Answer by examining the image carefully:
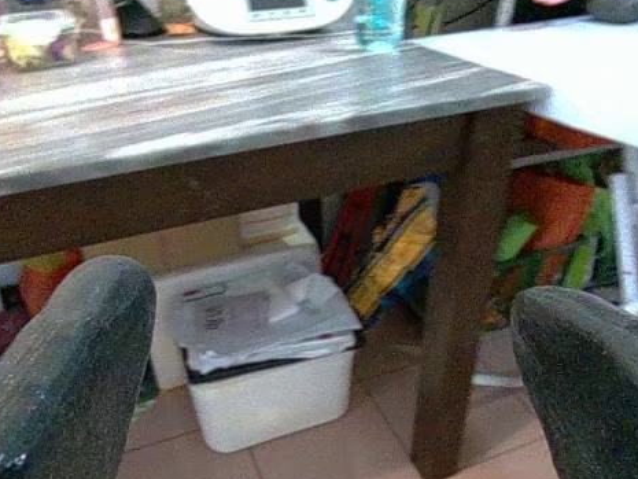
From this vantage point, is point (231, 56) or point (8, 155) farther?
point (231, 56)

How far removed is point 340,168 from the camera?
59.5 centimetres

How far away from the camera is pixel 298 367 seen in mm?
976

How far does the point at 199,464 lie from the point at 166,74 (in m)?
0.697

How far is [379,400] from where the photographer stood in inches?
45.04

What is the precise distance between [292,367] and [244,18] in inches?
22.55

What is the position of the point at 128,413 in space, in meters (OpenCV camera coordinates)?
(-0.030, 0.027, 0.086)

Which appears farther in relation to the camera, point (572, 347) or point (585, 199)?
point (585, 199)

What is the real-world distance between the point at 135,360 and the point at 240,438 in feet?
3.327

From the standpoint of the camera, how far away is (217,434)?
1009mm

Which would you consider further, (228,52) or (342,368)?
(342,368)

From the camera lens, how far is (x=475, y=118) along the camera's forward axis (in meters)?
0.629

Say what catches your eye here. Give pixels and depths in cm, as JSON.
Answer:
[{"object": "white bin", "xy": [266, 361], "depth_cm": 94.0}]

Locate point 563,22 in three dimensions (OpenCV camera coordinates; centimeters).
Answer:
(39.5, -35.1, 93.6)

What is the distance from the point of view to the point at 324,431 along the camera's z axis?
1.080m

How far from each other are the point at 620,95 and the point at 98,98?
565 mm

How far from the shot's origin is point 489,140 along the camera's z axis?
0.652m

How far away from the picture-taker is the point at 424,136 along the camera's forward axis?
2.049ft
